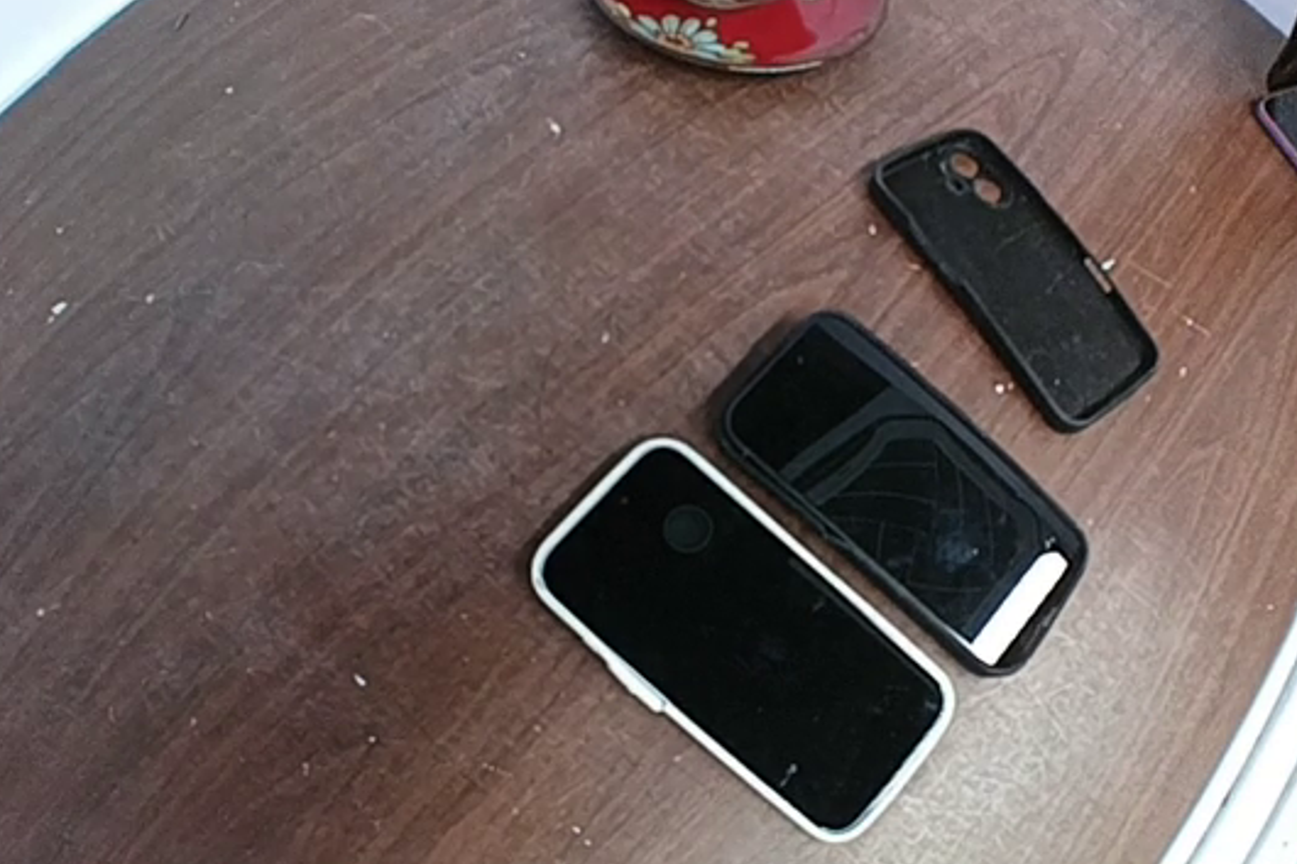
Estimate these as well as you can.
Q: Would a ruler show the white-rimmed phone at (715, 618) as wider than 3 centimeters? Answer yes or no.
A: Yes.
Q: How long would the white-rimmed phone at (715, 618) be if I held it up to a ruler? (in centimeters) Number only.
A: 15.2
Q: distance camera the black phone case at (1009, 258)
(in centimeters) Number only.
A: 35.3
